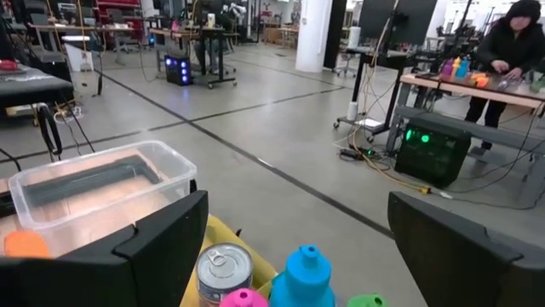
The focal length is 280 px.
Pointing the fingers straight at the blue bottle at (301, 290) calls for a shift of 1.9 cm to the right and 17.4 cm down.
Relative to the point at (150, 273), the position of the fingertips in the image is higher.
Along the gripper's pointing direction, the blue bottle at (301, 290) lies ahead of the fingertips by 11.9 cm.
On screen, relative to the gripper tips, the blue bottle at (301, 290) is lower.
